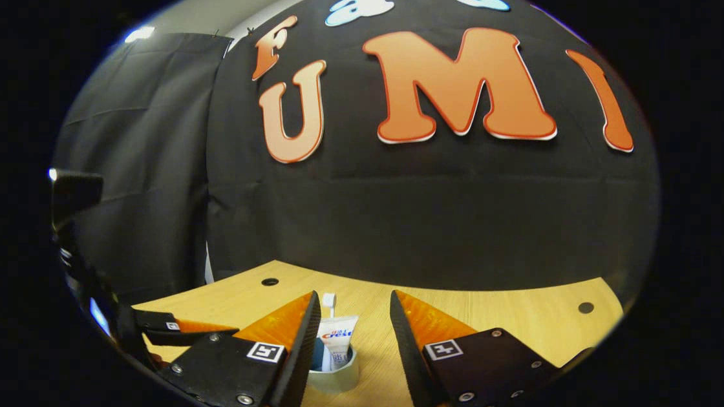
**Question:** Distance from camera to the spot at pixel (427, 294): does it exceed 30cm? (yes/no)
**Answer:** Yes.

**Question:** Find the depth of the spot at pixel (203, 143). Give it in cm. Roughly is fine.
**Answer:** 58cm.

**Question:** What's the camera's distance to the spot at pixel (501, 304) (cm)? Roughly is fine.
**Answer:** 31cm.

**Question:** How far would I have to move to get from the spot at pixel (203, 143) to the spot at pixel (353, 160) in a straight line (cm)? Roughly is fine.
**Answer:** 62cm.

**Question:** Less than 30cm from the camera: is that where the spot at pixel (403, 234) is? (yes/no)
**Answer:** No.

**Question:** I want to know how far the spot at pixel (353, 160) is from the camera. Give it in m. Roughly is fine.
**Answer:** 0.42m.

